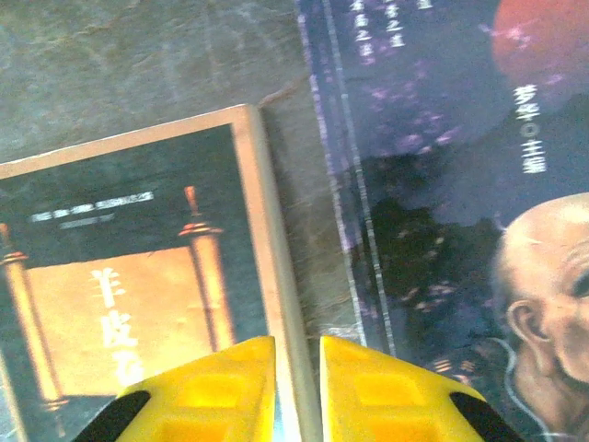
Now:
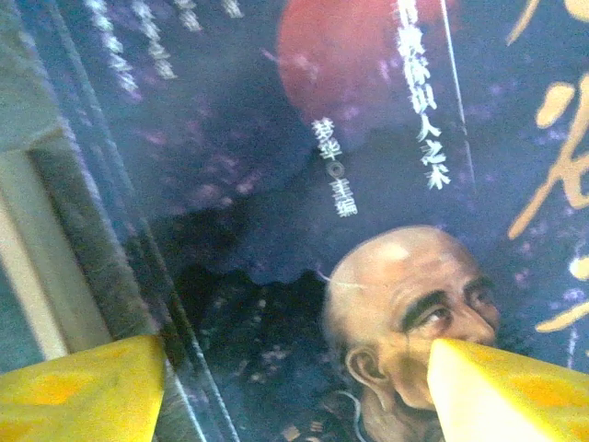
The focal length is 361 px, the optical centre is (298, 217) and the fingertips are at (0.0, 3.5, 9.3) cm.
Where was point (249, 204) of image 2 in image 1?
[445, 154]
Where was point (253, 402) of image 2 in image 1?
[414, 328]
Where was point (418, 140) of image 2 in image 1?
out of view
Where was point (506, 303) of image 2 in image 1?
out of view
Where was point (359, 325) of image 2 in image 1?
[528, 279]
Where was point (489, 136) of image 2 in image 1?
out of view
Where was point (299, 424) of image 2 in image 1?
[451, 359]
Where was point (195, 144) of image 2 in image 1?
[409, 100]
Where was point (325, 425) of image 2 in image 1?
[476, 367]
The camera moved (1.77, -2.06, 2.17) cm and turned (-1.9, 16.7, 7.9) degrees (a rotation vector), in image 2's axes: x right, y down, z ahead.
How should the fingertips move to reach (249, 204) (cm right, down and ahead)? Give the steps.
Match in image 1: (445, 154)
Lens distortion: small
With the camera's turn undone = (445, 154) rotated by (1.9, -16.7, -7.9) degrees = (323, 135)
Shift in x = 323 - 249 = 74 px
Pixels from centre = 323 - 298 = 25 px
Depth = (focal length * move right - pixels from centre * move ahead) / shift = (361 * 1.77 - 25 * 2.17) / 74 = (638.97 - 54.25) / 74 = 584.72 / 74 = 7.9 cm
Right of the camera = (x - centre x) * depth / focal length = (249 - 298) * 7.9 / 361 = -1.1 cm
Down from the camera = (y - centre y) * depth / focal length = (204 - 217) * 7.9 / 361 = -0.3 cm
Offset = (right, down, depth) - fingertips = (-1.1, -0.3, 7.9) - (0.0, 3.5, 9.3) = (-1.1, -3.8, -1.4) cm
Between the fingers? no
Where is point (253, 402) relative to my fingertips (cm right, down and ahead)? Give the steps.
Match in image 1: (414, 328)
Lens distortion: small
With the camera's turn undone = (414, 328) rotated by (1.9, -16.7, -7.9) degrees = (317, 301)
Shift in y = 301 - 402 = -101 px
Pixels from centre = 301 - 217 = 84 px
Depth = (focal length * move down - pixels from centre * move ahead) / shift = (361 * (-2.06) - 84 * 2.17) / (-101) = (-743.66 - 182.28) / (-101) = -925.94 / (-101) = 9.2 cm
Right of the camera = (x - centre x) * depth / focal length = (253 - 298) * 9.2 / 361 = -1.1 cm
Down from the camera = (y - centre y) * depth / focal length = (402 - 217) * 9.2 / 361 = 4.7 cm
Offset = (right, down, depth) - fingertips = (-1.1, 4.7, 9.2) - (0.0, 3.5, 9.3) = (-1.1, 1.2, -0.1) cm
Between the fingers? maybe
